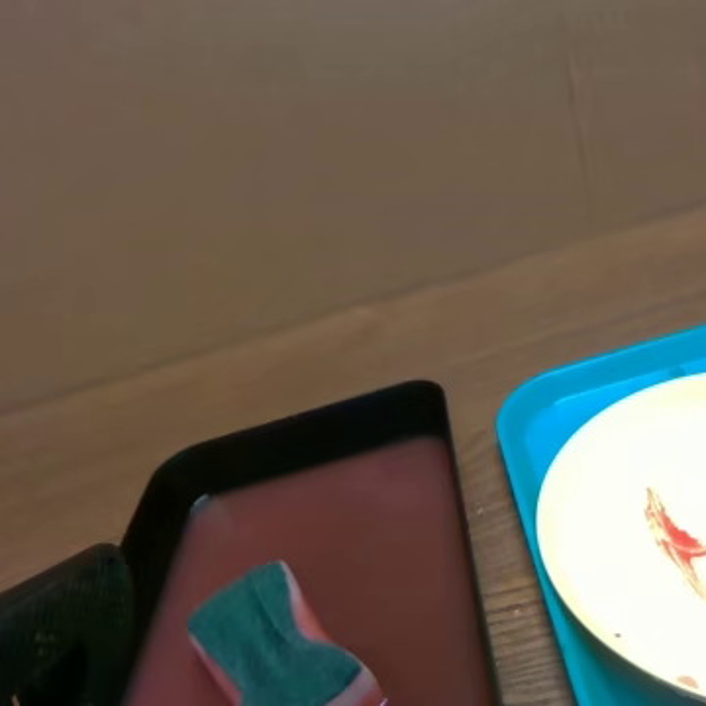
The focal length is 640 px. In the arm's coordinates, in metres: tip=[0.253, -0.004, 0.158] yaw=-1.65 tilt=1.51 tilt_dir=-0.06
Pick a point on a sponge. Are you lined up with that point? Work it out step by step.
Sponge: at (275, 663)
Going straight down, the gripper lands: below the picture
Error right in the picture ≈ -0.108 m
Error up in the picture ≈ 0.098 m
Picture right, in the arm's axes = (cos(yaw), sin(yaw)) = (cos(-1.65), sin(-1.65)) = (-0.079, -0.997)
Picture up, in the arm's axes = (-sin(yaw), cos(yaw)) = (0.997, -0.079)
Move = error right · picture right + error up · picture up = -0.108 · (-0.079, -0.997) + 0.098 · (0.997, -0.079) = (0.106, 0.100) m
Target = tip + move = (0.253, -0.004) + (0.106, 0.100) = (0.359, 0.096) m
Length of the move = √(0.106² + 0.100²) = 0.146 m
Lined up (within 0.02 m)? 0.146 ≥ 0.02, so no
